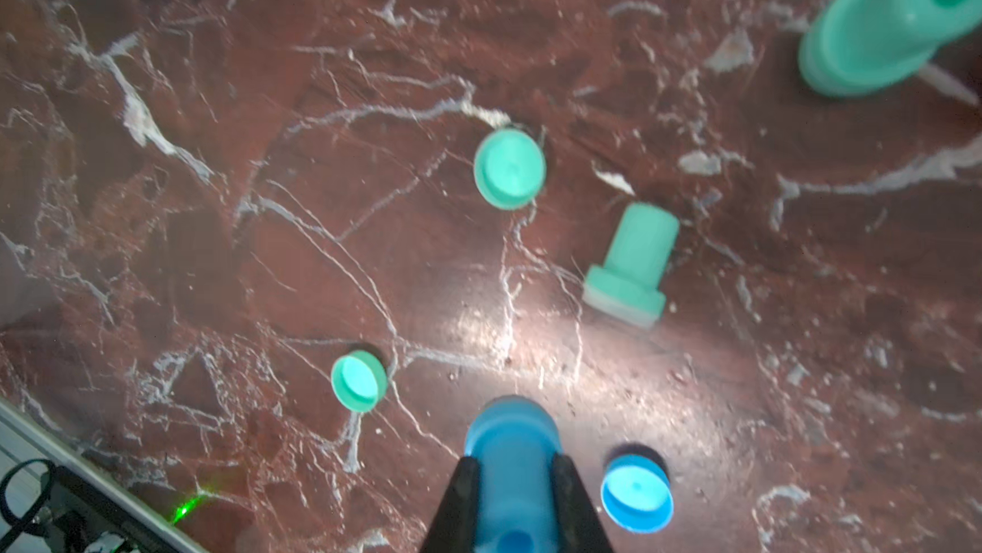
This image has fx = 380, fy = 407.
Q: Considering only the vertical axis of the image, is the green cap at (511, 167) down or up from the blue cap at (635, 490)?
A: Up
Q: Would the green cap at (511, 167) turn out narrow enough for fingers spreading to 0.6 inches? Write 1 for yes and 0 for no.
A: 0
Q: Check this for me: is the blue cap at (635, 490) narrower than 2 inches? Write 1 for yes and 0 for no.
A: 1
